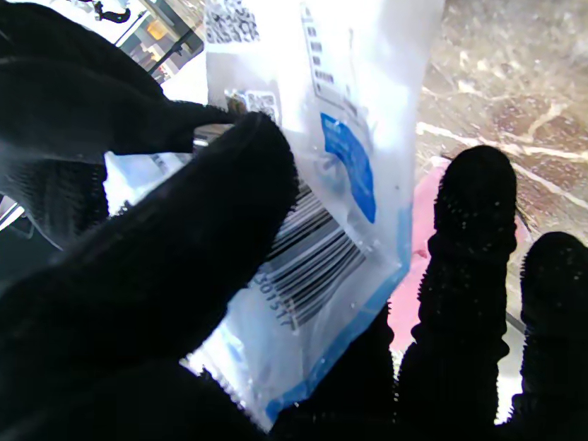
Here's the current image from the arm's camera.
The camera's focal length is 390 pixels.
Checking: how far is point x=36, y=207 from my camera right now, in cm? It's about 15cm away.
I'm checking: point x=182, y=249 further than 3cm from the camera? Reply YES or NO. YES
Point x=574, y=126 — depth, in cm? Depth: 12cm.
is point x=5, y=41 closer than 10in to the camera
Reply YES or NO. YES
